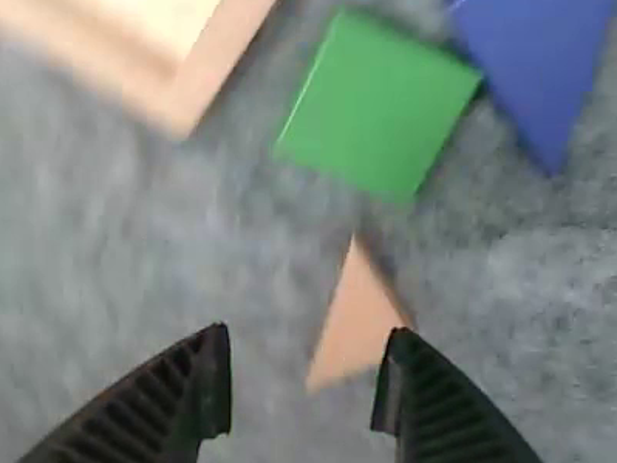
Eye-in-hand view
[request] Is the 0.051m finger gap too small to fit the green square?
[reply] no
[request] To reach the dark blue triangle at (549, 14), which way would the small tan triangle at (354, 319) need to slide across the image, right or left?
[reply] right
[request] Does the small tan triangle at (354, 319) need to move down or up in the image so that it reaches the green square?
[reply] up
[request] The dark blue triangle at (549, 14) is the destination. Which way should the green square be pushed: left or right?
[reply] right
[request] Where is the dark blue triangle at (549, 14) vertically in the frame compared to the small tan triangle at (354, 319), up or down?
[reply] up
